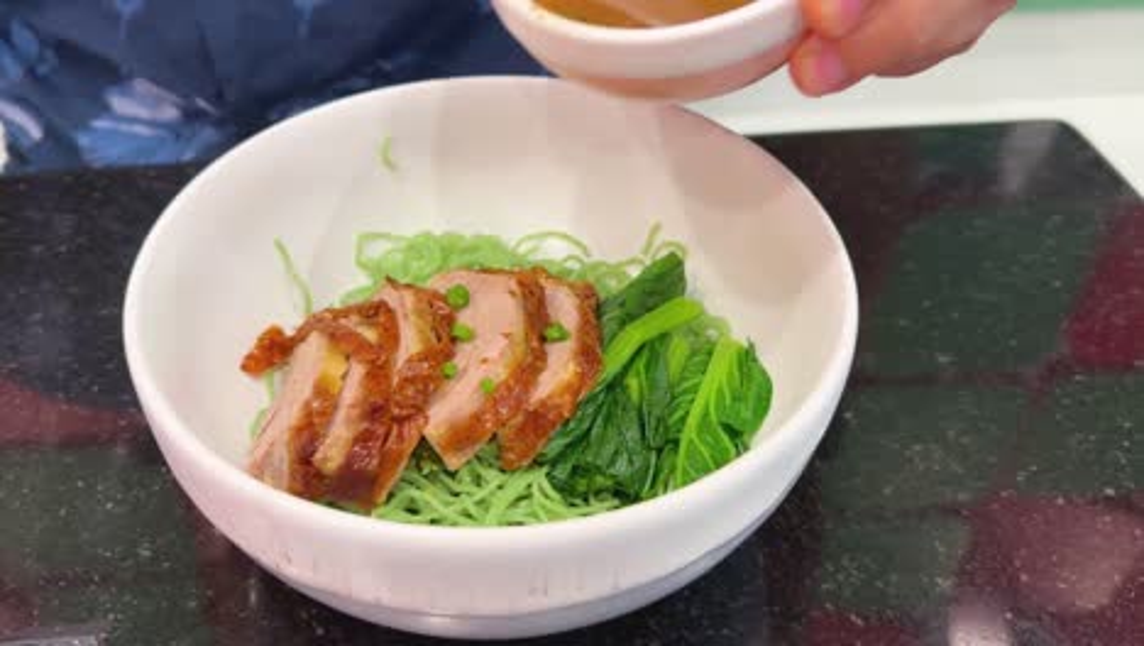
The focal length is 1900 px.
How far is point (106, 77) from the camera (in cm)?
70.2
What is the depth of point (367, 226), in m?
0.63
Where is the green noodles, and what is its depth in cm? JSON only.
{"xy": [485, 471], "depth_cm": 55.0}
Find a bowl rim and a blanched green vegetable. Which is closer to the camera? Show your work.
Bowl rim: pixel (468, 539), depth ~ 45.7 cm
Blanched green vegetable: pixel (722, 412), depth ~ 54.5 cm
Compare the depths: 45.7 < 54.5
Closer: bowl rim
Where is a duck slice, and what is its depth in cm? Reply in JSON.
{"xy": [387, 402], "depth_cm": 54.0}
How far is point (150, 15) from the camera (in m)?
0.67
